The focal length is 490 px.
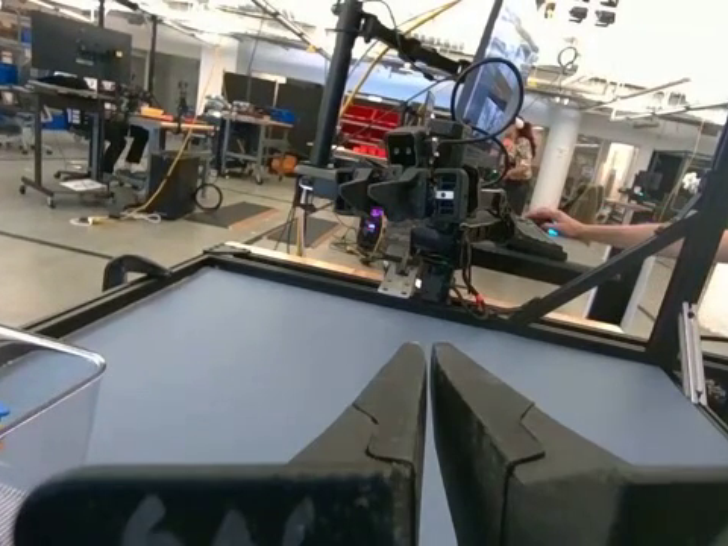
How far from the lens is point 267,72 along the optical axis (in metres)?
5.008

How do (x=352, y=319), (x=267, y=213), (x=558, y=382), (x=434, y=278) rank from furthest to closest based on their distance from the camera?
(x=267, y=213), (x=434, y=278), (x=352, y=319), (x=558, y=382)

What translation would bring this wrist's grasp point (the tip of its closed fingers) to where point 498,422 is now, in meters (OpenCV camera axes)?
(0.004, 0.001, -0.041)

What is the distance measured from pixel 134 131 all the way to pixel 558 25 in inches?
143.89

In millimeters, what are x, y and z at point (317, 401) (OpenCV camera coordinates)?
(-43, 121, 464)

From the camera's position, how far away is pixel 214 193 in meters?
5.075

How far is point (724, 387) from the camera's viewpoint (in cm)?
70.6

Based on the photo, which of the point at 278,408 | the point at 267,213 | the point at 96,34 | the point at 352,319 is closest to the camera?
the point at 278,408

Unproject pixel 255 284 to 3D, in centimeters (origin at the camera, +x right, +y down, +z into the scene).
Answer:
(-16.3, 1.7, 74.9)

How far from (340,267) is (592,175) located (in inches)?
157.55

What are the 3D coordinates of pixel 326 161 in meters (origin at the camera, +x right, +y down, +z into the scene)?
(-0.090, -0.274, 1.217)

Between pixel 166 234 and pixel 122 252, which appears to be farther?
pixel 166 234

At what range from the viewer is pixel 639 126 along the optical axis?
13.260ft

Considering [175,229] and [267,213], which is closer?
[175,229]

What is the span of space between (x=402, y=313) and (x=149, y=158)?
3.960 m

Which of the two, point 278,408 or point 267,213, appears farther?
point 267,213

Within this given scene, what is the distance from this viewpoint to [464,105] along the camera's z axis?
104.0cm

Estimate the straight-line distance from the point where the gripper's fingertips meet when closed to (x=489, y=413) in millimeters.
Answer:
39

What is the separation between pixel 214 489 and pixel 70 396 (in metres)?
0.266

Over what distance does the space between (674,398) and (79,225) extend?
12.944 ft

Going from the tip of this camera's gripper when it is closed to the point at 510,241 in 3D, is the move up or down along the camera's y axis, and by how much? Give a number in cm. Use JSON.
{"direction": "up", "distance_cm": 9.0}

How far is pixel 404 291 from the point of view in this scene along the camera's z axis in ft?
2.541

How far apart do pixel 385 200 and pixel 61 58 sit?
409.3 centimetres

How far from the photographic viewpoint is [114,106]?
407.7 cm

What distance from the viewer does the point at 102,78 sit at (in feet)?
12.441

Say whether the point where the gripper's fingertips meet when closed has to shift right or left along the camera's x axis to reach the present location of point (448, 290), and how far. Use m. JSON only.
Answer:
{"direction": "right", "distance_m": 0.118}

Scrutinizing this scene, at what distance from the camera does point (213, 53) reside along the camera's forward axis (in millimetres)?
4975
